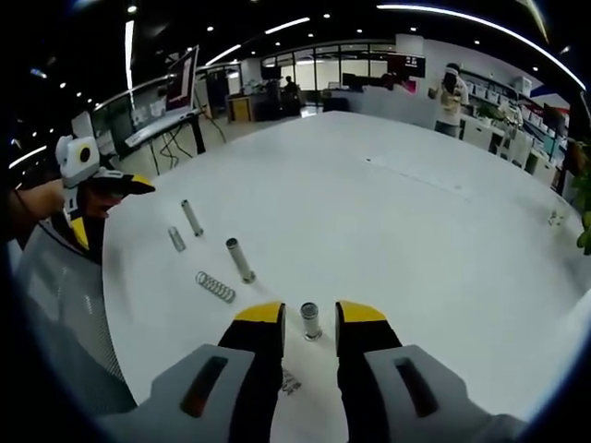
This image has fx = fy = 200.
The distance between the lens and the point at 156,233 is 277 mm.
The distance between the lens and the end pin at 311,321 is 125 mm.
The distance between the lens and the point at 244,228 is 270 mm.
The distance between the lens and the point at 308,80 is 4468 mm.
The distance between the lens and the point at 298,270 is 208 mm.
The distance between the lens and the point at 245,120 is 4241 mm.
